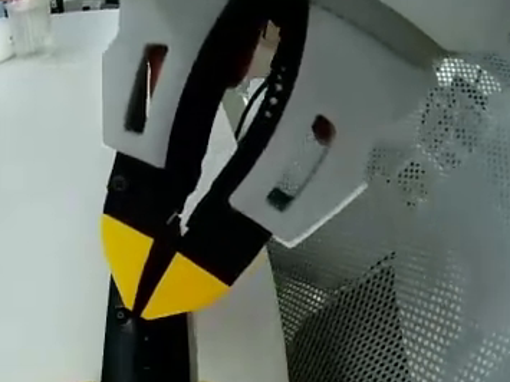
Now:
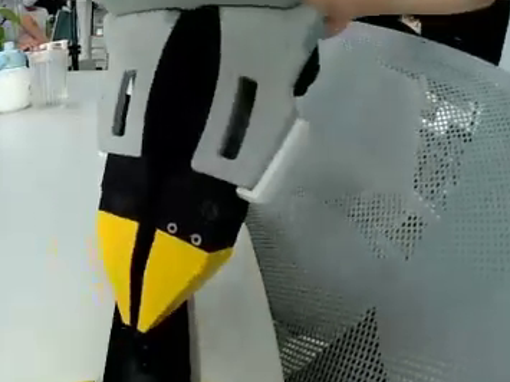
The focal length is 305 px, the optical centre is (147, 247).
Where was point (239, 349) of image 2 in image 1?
[239, 339]
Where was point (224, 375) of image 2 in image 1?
[223, 369]
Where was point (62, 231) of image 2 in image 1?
[50, 206]
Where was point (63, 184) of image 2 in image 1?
[50, 147]
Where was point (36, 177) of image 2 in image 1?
[20, 140]
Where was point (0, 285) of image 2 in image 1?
out of view
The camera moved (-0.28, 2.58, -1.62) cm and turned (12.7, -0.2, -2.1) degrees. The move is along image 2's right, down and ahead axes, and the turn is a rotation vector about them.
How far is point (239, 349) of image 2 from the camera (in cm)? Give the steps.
In image 1: (239, 339)
Lens distortion: too large to triangulate
Estimated depth ~ 14.6 cm
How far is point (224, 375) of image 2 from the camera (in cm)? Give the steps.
In image 1: (223, 369)
Lens distortion: too large to triangulate
Estimated depth ~ 13.4 cm
